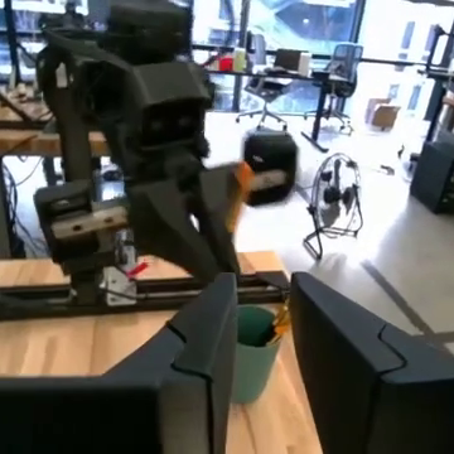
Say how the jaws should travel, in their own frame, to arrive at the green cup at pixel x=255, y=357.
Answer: 0.019m to the right, then 0.289m down, then 0.335m forward
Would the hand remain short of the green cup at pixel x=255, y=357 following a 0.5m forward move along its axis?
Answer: no
